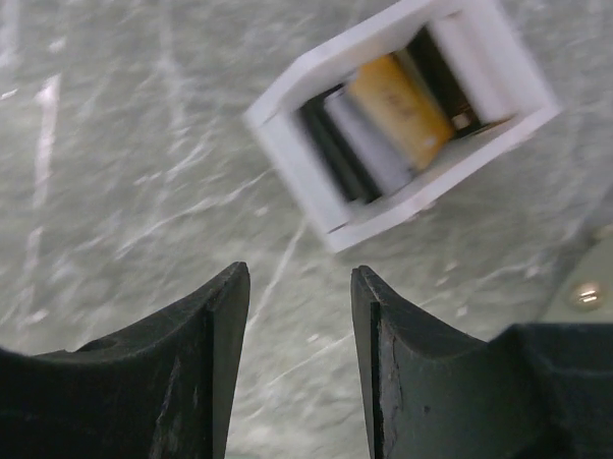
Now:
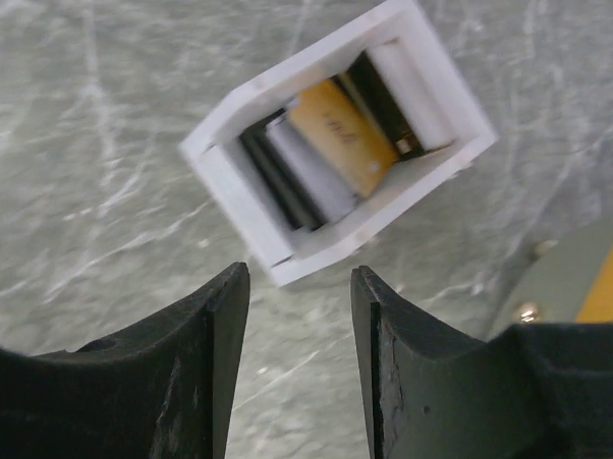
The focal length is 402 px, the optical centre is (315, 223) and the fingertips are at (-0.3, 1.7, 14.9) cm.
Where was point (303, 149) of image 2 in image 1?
[361, 123]
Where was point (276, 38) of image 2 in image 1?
[336, 16]
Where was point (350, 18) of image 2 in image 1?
out of view
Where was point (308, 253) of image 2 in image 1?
[362, 221]
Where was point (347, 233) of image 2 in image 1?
[404, 200]
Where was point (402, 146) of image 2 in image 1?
[459, 121]
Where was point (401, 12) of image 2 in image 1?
out of view
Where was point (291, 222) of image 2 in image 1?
[347, 193]
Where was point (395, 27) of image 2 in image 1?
[458, 0]
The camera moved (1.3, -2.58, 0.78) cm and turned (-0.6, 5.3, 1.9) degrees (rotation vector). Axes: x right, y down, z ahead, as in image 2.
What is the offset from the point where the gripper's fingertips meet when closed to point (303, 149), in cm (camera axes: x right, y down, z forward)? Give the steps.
Same point in image 1: (361, 123)
Lens distortion: small
Corrected for the turn = (361, 123) rotated by (0.6, -5.3, -1.9) degrees = (320, 118)
Disparity in y = 118 - 149 = -31 px
Pixels from centre = 118 - 223 = -105 px
Depth = (focal length * move down - pixels from centre * move ahead) / disparity = (402 * (-2.58) - (-105) * 0.78) / (-31) = (-1037.16 - (-81.9)) / (-31) = -955.26 / (-31) = 30.8 cm
Right of the camera = (x - centre x) * depth / focal length = (303 - 315) * 30.8 / 402 = -0.9 cm
Down from the camera = (y - centre y) * depth / focal length = (149 - 223) * 30.8 / 402 = -5.7 cm
From the fingertips = (right, down, depth) - fingertips = (-0.9, -5.7, 30.8) - (-0.3, 1.7, 14.9) = (-0.6, -7.4, 15.9) cm
Between the fingers? no
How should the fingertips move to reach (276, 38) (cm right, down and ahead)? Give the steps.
Same point in image 1: (336, 16)
Lens distortion: small
Corrected for the turn = (336, 16) rotated by (0.6, -5.3, -1.9) degrees = (292, 11)
Disparity in y = 11 - 38 = -27 px
Pixels from centre = 11 - 223 = -212 px
Depth = (focal length * move down - pixels from centre * move ahead) / disparity = (402 * (-2.58) - (-212) * 0.78) / (-27) = (-1037.16 - (-165.36)) / (-27) = -871.8 / (-27) = 32.3 cm
Right of the camera = (x - centre x) * depth / focal length = (276 - 315) * 32.3 / 402 = -3.1 cm
Down from the camera = (y - centre y) * depth / focal length = (38 - 223) * 32.3 / 402 = -14.9 cm
From the fingertips = (right, down, depth) - fingertips = (-3.1, -14.9, 32.3) - (-0.3, 1.7, 14.9) = (-2.8, -16.6, 17.4) cm
Between the fingers? no
